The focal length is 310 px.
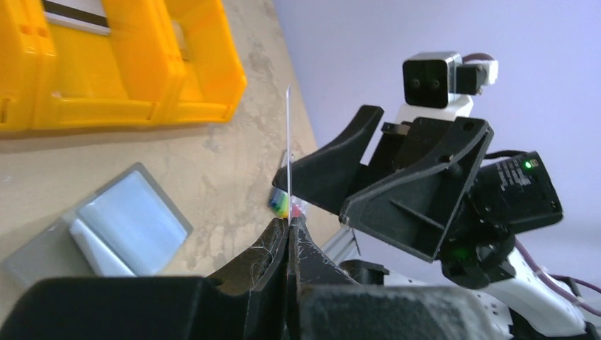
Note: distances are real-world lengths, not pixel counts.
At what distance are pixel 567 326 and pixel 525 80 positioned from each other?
0.42m

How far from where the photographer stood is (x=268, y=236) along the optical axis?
0.11 m

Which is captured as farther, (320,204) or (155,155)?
(155,155)

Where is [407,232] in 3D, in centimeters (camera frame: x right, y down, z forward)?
(6.6, 3.9, 19.6)

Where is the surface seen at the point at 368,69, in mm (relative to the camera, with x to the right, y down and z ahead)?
(145, -235, 692)

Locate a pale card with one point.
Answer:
[288, 142]

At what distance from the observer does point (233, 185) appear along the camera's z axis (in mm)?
465

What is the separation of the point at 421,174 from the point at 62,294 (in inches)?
7.00

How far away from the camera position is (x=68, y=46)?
0.30 metres

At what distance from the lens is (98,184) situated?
0.30 metres

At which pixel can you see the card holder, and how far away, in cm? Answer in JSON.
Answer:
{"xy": [120, 219], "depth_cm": 29.7}

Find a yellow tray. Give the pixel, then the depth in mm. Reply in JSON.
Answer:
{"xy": [142, 106], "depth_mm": 312}

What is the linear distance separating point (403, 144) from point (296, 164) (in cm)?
9.1

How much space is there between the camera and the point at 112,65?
33.8 centimetres

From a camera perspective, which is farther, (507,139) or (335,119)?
(335,119)

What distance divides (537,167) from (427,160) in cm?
11.8

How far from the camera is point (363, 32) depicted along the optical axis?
68.4cm

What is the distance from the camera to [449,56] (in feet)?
0.77

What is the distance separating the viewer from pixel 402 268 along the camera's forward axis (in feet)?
2.46

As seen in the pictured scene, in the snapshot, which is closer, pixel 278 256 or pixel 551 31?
pixel 278 256
